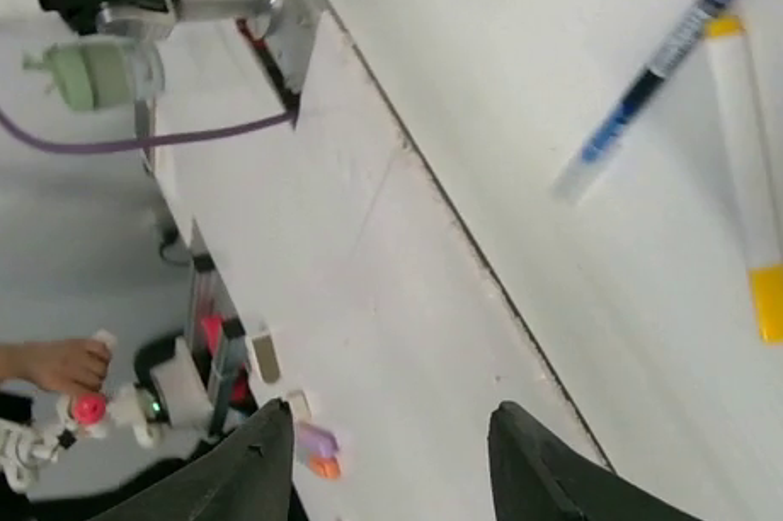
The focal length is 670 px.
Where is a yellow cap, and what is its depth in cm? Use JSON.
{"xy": [768, 281], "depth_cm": 25.2}
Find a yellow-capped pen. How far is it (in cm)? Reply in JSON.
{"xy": [725, 36], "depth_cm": 23.8}
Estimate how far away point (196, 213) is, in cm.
94.5
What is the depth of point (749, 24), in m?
0.236
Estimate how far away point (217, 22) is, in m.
0.665
